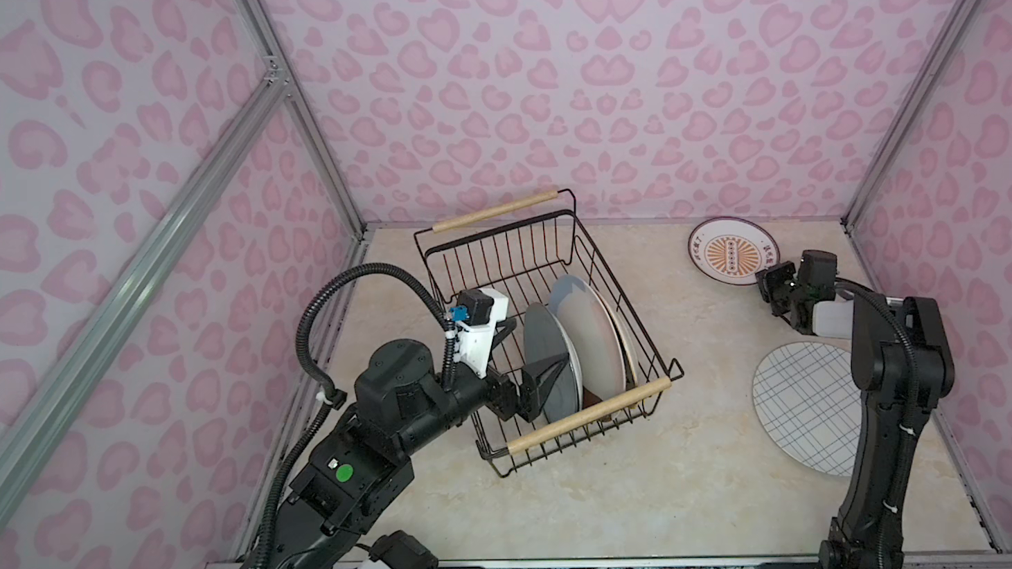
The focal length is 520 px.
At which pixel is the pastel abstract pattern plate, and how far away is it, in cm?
(603, 366), 84.1 cm
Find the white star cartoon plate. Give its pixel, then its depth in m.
(624, 345), 0.785 m
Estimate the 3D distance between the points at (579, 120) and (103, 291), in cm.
79.4
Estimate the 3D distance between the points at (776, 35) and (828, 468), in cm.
75.5
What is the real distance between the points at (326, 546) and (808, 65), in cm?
103.9
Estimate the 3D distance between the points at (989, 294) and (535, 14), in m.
0.911
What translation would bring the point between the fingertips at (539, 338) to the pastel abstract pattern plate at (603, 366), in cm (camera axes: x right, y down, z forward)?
8.9, 7.2, 19.2
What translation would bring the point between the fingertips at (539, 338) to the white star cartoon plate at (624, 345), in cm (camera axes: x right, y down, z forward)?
11.8, 2.8, 13.6
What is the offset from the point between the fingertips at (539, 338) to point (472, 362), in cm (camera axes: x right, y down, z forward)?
-6.7, 1.4, -8.5
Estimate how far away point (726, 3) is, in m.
0.896
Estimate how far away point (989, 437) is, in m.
0.873
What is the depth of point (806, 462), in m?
0.861
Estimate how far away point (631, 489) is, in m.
0.845
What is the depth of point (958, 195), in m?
0.943
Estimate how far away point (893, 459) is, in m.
0.625
